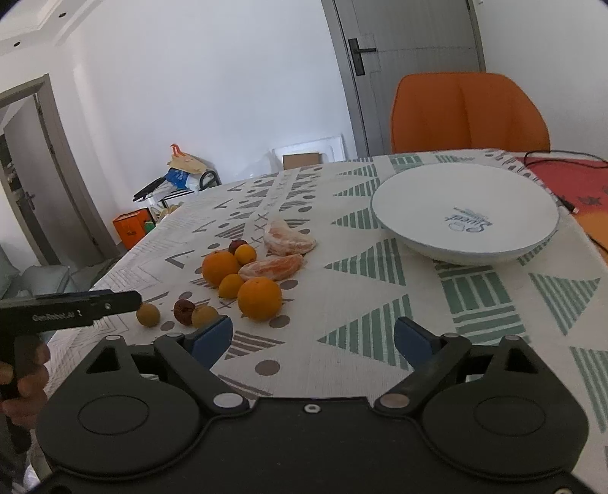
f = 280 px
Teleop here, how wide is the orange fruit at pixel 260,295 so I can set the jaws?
0.038 metres

